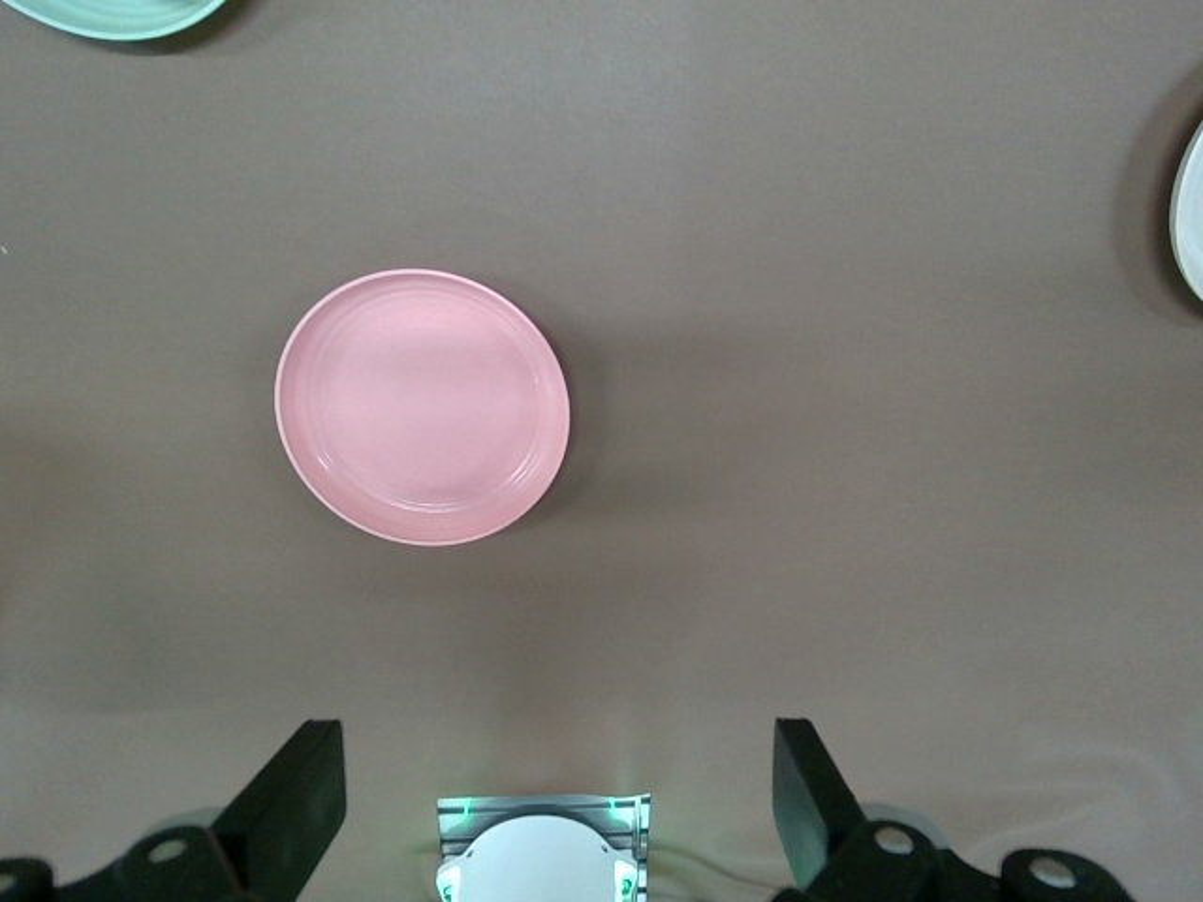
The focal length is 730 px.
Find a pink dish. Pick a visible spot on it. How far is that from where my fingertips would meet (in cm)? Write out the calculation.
Where the fingertips would meet: pixel (561, 734), depth ≈ 16.4 cm
Pink dish: pixel (423, 393), depth ≈ 51.0 cm
Forward = object depth - fingertip depth = 51.0 - 16.4 = 34.6 cm
Right of the fingertips ≈ -11.8 cm
Down from the fingertips ≈ -10.8 cm
Distance = √(forward² + right² + down²) = √(34.6² + (-11.8)² + (-10.8)²) = 38.1 cm
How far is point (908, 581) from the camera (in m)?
0.596
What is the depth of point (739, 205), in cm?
47.9
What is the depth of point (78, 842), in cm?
64.1
